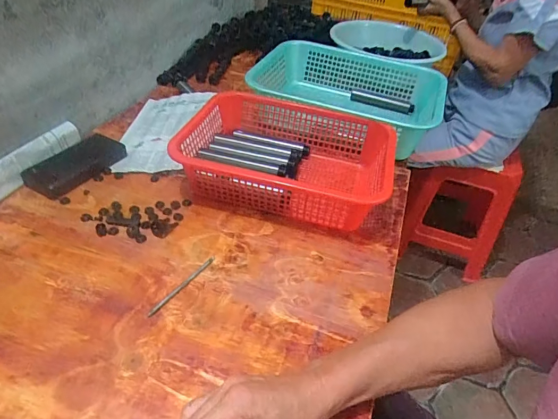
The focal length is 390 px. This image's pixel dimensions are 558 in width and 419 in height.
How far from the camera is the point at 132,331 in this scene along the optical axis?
44.3 centimetres

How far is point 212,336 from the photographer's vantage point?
0.450 m

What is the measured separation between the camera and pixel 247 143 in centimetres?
68.1

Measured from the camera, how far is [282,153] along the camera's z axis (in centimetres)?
66.0

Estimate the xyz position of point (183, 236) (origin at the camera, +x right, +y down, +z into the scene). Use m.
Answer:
(-0.139, 0.039, 0.561)

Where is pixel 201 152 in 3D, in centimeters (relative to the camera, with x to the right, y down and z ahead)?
(-12.6, -9.3, 63.2)

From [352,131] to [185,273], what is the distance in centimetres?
38.7

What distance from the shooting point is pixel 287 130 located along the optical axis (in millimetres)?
725

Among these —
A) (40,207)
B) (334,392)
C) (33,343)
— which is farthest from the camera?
(40,207)

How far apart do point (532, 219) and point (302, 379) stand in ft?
4.832

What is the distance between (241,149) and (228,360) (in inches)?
14.08

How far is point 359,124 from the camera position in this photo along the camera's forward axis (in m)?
0.682

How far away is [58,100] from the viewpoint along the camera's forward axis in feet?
2.155

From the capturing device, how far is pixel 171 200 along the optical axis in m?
0.609

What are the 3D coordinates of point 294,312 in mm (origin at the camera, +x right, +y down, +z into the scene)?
(20, 128, 482)

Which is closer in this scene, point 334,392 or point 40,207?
point 334,392

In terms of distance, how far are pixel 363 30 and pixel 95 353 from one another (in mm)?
905

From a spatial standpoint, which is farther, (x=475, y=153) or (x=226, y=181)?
(x=475, y=153)

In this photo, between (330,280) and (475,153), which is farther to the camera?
(475,153)

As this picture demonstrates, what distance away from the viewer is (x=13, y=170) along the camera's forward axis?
59.2cm

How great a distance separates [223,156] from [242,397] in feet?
1.332

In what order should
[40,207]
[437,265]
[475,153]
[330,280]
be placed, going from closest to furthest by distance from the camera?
[330,280]
[40,207]
[475,153]
[437,265]

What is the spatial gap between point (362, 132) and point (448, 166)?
1.719 ft
